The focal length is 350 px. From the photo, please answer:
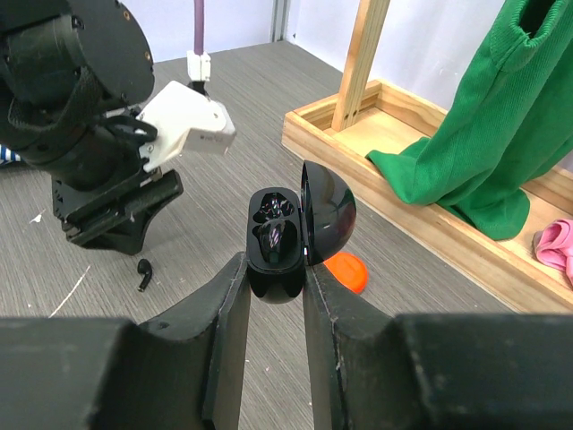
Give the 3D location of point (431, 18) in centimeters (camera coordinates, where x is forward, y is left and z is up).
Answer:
(58.3, -25.2, 33.6)

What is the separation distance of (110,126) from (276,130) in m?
0.33

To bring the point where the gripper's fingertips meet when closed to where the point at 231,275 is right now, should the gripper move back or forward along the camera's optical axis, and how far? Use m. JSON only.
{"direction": "back", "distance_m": 0.034}

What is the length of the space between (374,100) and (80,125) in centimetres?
51.0

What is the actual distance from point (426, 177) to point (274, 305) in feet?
0.63

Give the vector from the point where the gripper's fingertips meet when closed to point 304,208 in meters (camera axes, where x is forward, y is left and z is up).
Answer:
(-0.024, -0.010, 0.022)

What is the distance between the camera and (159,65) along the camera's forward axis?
67.1 centimetres

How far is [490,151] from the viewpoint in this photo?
305 millimetres

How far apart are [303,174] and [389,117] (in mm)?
540

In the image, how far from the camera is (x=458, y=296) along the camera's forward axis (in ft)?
1.23

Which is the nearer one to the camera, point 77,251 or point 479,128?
point 479,128

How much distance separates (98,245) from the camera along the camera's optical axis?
0.31m

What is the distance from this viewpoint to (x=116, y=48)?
7.02 inches

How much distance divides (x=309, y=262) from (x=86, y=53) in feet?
0.47

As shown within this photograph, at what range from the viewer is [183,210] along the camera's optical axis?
1.371ft

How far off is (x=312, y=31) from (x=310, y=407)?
2.553 feet

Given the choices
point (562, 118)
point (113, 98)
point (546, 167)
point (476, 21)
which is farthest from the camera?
point (476, 21)

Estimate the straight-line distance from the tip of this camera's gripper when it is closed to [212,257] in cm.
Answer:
23.8

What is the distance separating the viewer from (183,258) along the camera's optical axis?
1.215 ft

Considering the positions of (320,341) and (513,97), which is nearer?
(320,341)

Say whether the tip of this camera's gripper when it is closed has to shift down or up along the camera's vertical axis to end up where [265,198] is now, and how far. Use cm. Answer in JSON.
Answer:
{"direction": "up", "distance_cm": 2.6}

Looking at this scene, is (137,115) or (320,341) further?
(137,115)

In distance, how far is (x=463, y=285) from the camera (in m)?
0.39

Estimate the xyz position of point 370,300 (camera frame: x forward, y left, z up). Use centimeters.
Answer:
(36.0, -9.1, -8.4)

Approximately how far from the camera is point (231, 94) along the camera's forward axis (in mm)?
622

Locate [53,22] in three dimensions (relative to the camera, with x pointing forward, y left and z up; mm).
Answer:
(162, 106, 91)

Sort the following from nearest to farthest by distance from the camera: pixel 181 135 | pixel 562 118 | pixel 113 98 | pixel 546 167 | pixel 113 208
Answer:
pixel 113 98, pixel 181 135, pixel 113 208, pixel 562 118, pixel 546 167
